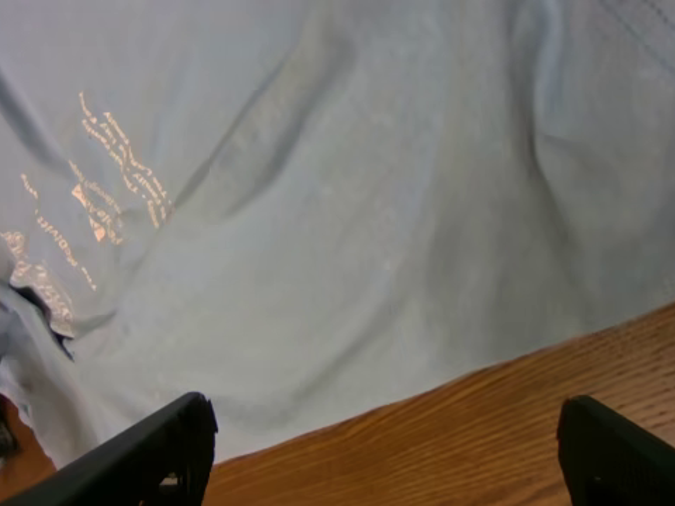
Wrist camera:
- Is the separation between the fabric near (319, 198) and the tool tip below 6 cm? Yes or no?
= no
